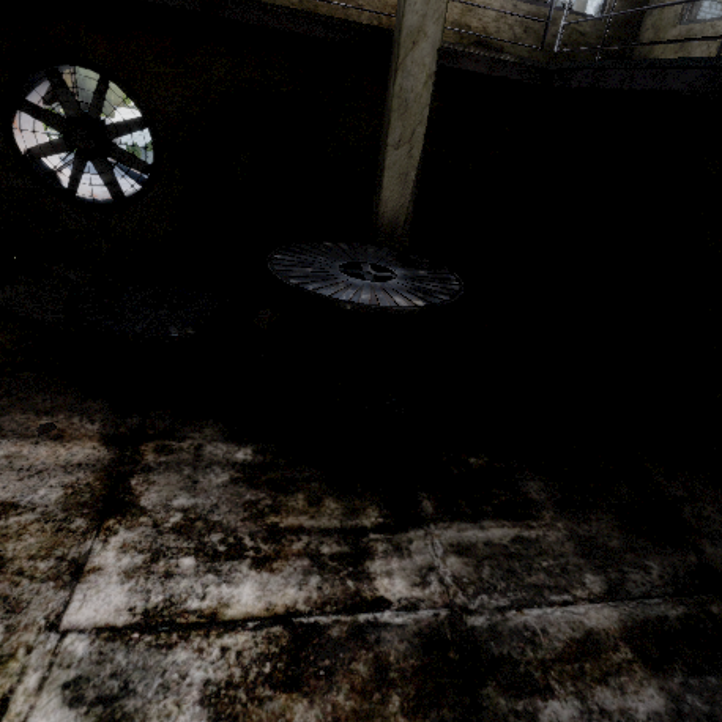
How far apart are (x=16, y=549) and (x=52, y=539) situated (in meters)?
0.23

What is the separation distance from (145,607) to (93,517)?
3.55ft

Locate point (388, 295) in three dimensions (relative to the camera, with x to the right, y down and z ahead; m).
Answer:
(0.30, -0.61, 4.93)

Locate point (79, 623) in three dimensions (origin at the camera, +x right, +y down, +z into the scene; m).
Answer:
(-1.91, 1.82, 3.58)

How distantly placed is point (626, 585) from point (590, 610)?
536mm

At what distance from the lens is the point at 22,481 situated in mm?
4720

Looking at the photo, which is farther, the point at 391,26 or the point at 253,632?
the point at 391,26

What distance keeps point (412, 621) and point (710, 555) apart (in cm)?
321

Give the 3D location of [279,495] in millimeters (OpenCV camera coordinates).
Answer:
(-743, 1309, 4839)

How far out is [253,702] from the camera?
3.18m

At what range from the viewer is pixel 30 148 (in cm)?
869

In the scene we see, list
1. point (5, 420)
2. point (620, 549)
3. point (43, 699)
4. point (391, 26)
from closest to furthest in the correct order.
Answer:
point (43, 699) < point (620, 549) < point (5, 420) < point (391, 26)

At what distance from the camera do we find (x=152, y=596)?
150 inches

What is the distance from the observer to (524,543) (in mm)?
4555

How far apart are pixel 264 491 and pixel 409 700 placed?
2.29 meters

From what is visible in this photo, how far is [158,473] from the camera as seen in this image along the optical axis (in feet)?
16.3

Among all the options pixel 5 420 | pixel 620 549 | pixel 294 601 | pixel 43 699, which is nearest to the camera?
pixel 43 699

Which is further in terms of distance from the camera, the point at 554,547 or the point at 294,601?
the point at 554,547

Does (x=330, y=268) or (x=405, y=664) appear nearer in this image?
(x=405, y=664)

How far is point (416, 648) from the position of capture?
3.56 metres

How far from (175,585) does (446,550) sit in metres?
2.23

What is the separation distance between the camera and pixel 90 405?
19.1 feet

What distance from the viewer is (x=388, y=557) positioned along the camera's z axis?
429cm
